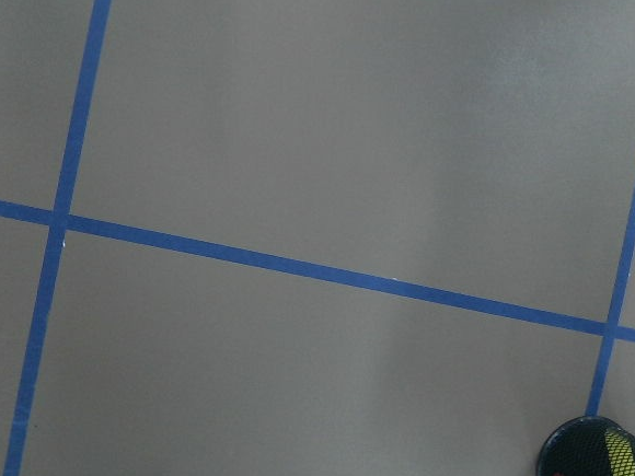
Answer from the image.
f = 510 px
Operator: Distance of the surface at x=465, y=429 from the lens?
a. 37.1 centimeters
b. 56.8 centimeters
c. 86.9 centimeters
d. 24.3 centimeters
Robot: a. 37.1 centimeters
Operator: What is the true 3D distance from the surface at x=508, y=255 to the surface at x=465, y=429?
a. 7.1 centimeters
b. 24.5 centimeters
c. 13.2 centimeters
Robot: c. 13.2 centimeters
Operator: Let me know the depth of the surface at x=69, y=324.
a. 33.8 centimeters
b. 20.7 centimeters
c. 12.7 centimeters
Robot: a. 33.8 centimeters
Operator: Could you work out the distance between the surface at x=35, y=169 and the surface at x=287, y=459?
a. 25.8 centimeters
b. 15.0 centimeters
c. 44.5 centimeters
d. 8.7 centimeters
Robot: a. 25.8 centimeters
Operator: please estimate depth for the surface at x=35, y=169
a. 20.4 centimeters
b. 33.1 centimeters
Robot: b. 33.1 centimeters
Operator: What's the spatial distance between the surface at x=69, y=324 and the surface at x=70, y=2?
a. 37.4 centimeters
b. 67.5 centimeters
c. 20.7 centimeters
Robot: c. 20.7 centimeters
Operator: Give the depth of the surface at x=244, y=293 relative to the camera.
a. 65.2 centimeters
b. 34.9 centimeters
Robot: b. 34.9 centimeters
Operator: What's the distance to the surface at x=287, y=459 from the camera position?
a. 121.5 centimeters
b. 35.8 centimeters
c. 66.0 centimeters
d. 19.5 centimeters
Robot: b. 35.8 centimeters
